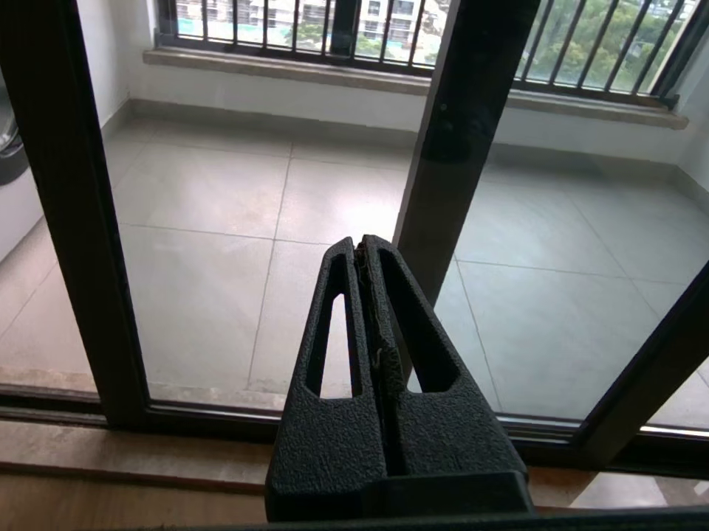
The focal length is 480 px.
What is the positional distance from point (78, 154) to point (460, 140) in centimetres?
46.4

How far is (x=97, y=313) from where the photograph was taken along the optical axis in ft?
2.361

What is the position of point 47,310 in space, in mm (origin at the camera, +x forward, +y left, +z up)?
(1108, 745, -108)

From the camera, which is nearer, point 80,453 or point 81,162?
point 81,162

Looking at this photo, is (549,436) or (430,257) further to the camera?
(549,436)

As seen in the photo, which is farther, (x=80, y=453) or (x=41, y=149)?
(x=80, y=453)

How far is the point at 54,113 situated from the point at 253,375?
0.686 meters

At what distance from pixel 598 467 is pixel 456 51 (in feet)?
3.181

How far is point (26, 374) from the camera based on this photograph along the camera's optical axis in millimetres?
963

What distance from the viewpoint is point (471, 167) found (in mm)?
624

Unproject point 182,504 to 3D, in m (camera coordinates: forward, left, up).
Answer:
(0.851, 0.314, -0.436)

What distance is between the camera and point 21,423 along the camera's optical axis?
87.3cm

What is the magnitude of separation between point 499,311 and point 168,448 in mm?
757

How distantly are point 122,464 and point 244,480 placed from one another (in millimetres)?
226

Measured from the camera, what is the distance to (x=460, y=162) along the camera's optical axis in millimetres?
610

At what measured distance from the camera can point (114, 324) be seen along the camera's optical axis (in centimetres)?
73.6

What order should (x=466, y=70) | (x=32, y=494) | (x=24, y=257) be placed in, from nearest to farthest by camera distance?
(x=466, y=70) < (x=32, y=494) < (x=24, y=257)

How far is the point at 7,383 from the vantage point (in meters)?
0.932

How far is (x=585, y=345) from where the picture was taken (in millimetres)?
1106

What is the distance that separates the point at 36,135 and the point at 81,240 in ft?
0.500

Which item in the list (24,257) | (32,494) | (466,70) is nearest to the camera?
(466,70)

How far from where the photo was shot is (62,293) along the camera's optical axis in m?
1.154

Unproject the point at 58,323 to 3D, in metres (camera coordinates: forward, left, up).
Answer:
(1.090, 0.705, -0.138)
